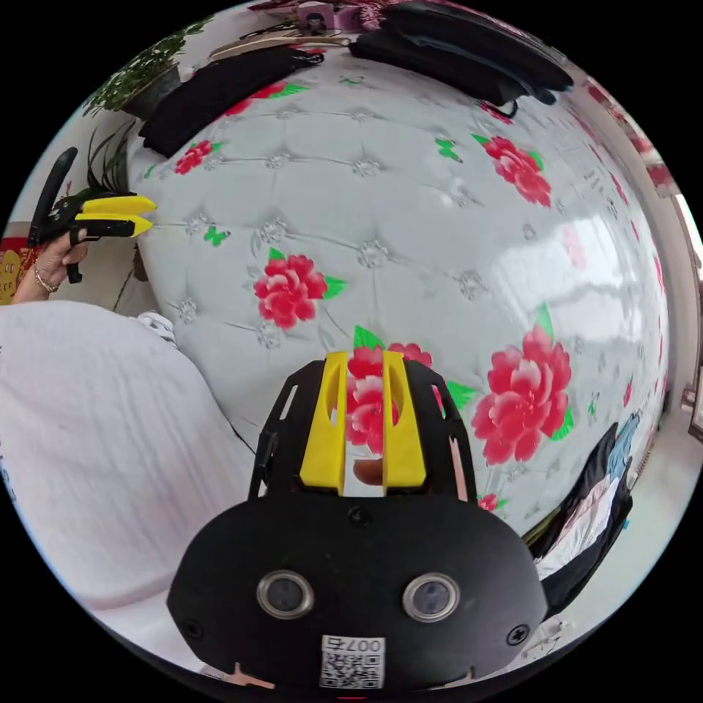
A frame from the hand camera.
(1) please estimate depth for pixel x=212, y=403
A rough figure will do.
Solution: 21 centimeters.
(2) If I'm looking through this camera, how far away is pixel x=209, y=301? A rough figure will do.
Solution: 21 centimeters.
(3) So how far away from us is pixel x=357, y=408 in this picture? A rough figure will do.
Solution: 23 centimeters.
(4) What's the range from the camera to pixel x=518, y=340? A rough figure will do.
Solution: 22 centimeters.
